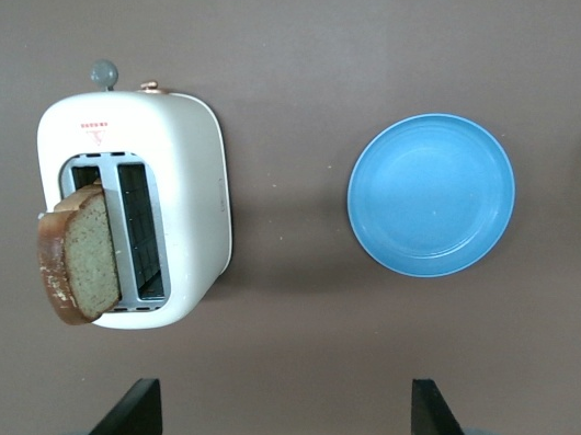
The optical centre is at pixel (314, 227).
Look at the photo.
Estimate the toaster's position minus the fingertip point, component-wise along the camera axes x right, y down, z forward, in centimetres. [-13.0, -13.5, 20.0]
